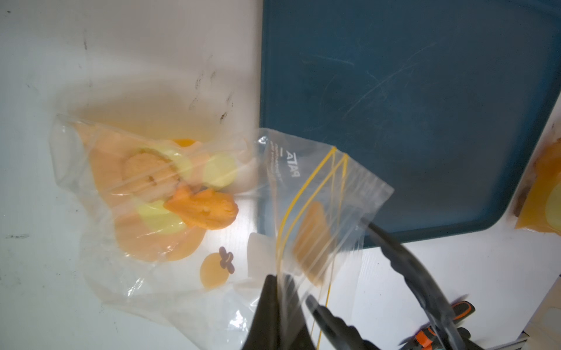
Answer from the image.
Operator: how far ahead of the gripper tips is the cookies at <200, 208> along its axis
Robot: About 7.1 centimetres
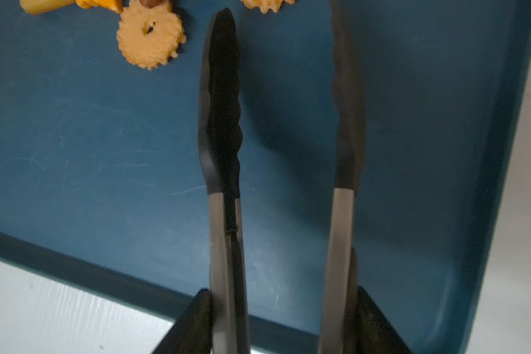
Operator: how far ahead of the gripper tips is the blue tray at <65, 132> along its axis
Robot: About 8.9 centimetres
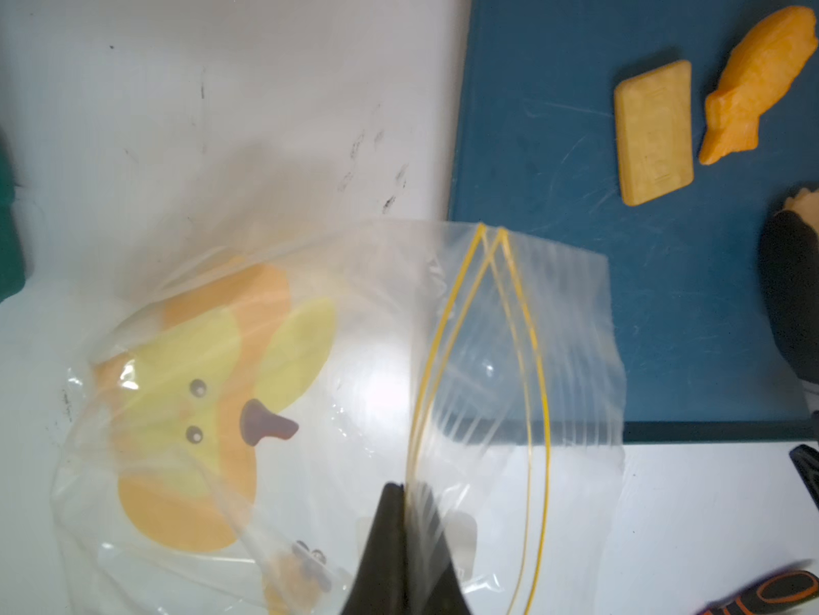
Operator: how far ahead of the gripper tips is the orange fish cookie at <758, 85> along its axis
Robot: About 12.7 centimetres
